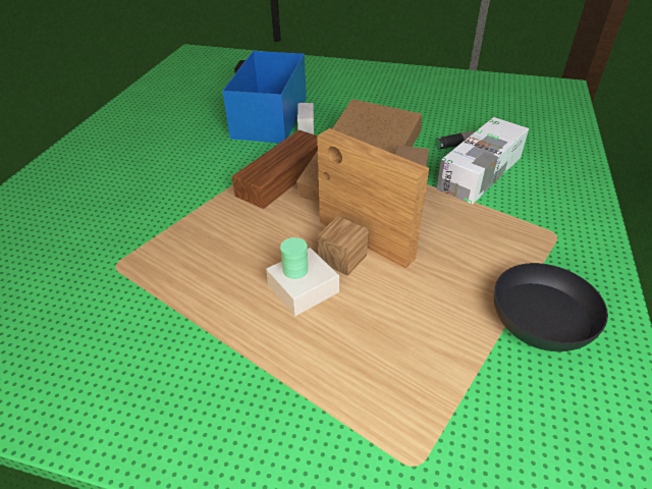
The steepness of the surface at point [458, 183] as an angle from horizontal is 90 degrees.
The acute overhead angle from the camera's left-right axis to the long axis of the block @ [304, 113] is 89 degrees.
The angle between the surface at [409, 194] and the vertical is 0 degrees.
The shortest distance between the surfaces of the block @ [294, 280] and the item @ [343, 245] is 1cm.
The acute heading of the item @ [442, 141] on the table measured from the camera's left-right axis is 20 degrees.
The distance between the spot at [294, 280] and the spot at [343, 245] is 8cm.
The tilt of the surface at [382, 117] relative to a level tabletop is 13 degrees.
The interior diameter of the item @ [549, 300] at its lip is 12cm.
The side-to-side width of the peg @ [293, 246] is 3cm.
